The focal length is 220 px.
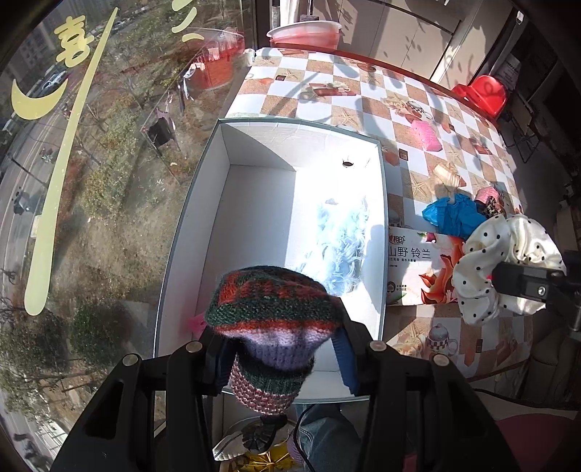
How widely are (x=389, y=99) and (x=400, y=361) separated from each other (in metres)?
0.542

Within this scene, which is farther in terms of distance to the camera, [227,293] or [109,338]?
[109,338]

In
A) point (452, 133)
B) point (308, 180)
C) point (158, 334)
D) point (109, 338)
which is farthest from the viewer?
point (109, 338)

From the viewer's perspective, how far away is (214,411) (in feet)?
1.985

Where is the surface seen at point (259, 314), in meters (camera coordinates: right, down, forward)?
(-0.009, 0.024, 0.076)

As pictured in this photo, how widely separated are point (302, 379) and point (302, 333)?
0.090ft

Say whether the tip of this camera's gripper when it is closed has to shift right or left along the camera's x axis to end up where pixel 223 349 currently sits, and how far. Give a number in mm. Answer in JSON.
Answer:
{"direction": "left", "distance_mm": 23}

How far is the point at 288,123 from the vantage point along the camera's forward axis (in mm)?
240

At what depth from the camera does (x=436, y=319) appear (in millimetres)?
272

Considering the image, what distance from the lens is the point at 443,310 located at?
0.277 meters

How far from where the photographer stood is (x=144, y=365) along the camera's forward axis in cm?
6.6

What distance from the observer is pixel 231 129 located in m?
0.250

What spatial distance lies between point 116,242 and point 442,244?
144.2cm

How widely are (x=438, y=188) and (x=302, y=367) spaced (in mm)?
370

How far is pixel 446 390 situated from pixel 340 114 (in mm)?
445

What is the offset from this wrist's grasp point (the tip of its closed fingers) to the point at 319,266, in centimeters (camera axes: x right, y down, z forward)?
(4.0, -1.3, 12.5)

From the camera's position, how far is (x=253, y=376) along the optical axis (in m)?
0.085

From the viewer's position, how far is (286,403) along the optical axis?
8.7 cm

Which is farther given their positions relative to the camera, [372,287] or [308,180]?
[308,180]

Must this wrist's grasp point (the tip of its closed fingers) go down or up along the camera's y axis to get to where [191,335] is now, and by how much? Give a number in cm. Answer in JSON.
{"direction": "down", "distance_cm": 7.7}

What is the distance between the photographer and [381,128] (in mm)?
362

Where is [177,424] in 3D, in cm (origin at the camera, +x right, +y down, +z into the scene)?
(-2.9, 4.7, 4.0)

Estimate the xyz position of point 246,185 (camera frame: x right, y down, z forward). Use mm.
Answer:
(-56, -92, 316)

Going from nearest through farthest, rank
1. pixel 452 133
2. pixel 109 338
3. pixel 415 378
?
1. pixel 415 378
2. pixel 452 133
3. pixel 109 338

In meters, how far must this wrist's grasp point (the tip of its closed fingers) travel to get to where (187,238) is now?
0.138

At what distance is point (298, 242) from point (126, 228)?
1.216 meters

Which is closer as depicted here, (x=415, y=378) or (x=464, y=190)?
(x=415, y=378)
